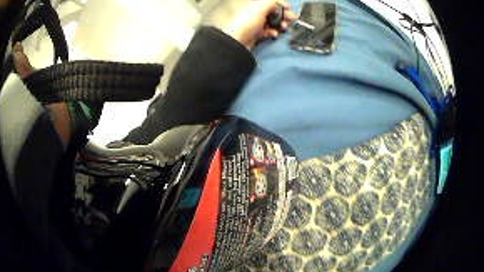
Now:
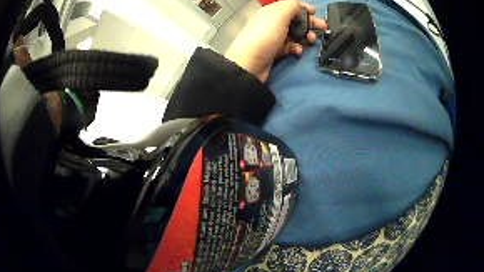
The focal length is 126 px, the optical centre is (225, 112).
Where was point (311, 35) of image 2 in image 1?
[283, 25]
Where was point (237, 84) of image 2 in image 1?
[232, 51]
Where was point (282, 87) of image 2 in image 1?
[262, 59]
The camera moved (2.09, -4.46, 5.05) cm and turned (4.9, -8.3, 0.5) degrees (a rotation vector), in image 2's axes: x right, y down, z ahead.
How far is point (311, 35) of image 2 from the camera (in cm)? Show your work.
Same point in image 1: (283, 25)
Lens distortion: too large to triangulate
Depth ≈ 13.7 cm
